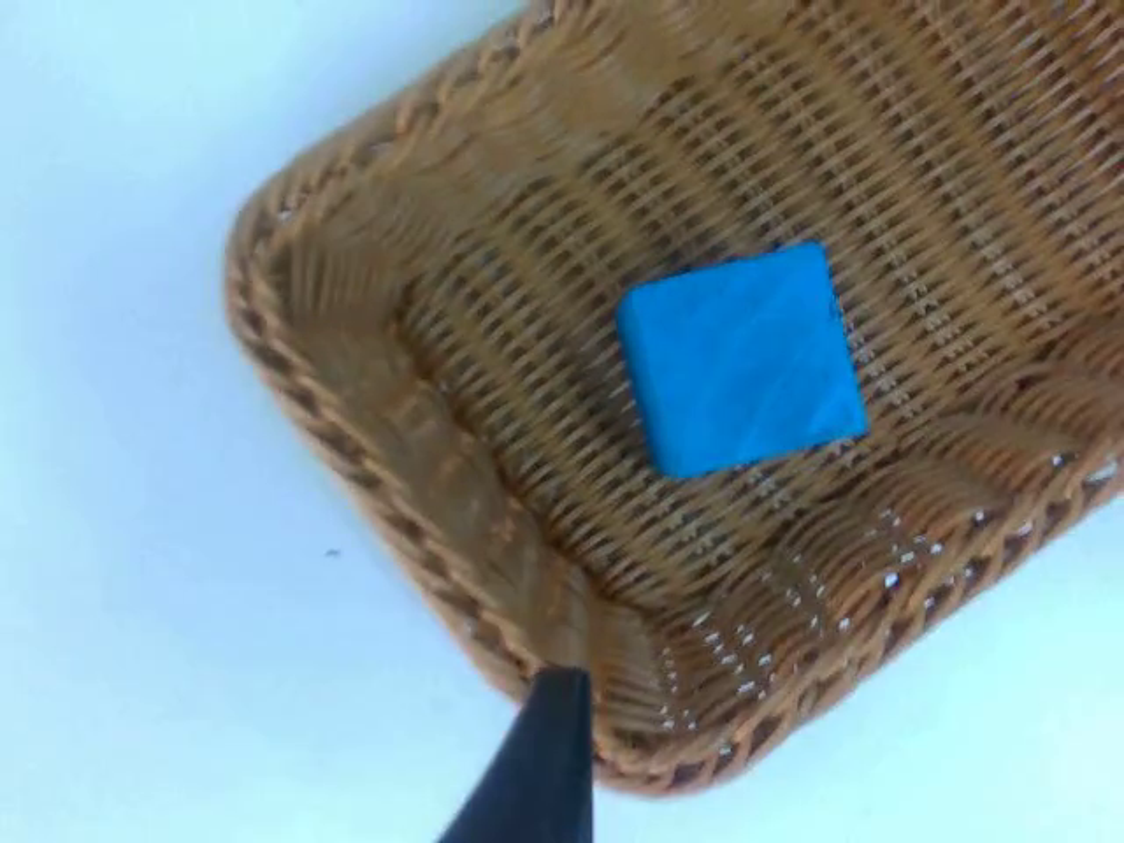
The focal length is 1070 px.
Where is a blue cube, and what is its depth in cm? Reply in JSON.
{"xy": [742, 360], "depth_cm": 27.0}
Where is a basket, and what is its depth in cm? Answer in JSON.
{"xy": [413, 464], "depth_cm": 28.9}
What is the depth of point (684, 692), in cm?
29.5
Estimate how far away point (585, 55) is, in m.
0.28
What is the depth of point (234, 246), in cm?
27.0
